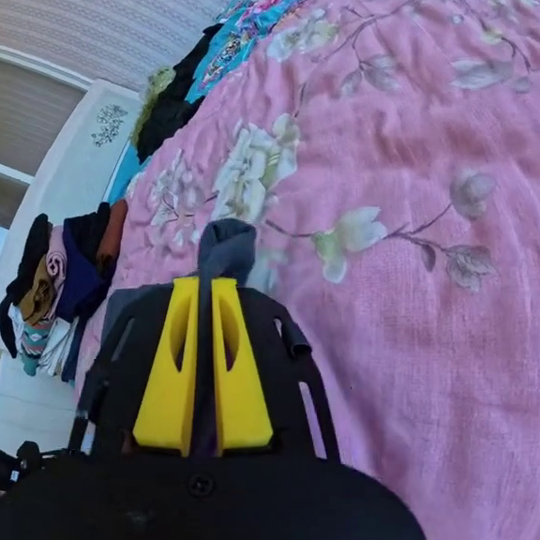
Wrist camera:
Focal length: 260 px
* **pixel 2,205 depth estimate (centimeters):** 108
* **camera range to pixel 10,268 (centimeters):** 96
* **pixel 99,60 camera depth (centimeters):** 133
